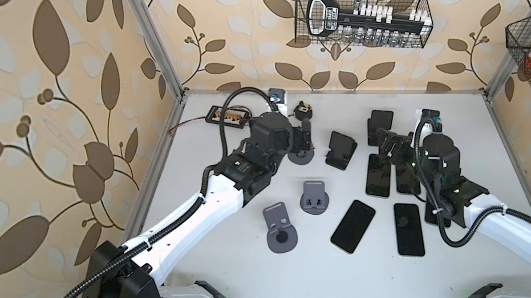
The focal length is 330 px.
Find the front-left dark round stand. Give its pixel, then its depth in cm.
(282, 236), 87.7 cm
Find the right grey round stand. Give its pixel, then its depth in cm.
(314, 200), 90.0 cm
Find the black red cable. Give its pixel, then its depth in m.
(191, 120), 1.149 m
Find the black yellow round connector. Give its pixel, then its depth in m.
(301, 107), 1.147 m
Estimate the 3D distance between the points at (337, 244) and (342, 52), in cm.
62.9
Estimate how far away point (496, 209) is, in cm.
55.8
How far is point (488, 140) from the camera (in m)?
1.093
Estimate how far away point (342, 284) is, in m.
0.856
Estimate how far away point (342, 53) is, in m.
1.134
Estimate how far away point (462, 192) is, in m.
0.619
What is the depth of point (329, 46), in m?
1.115
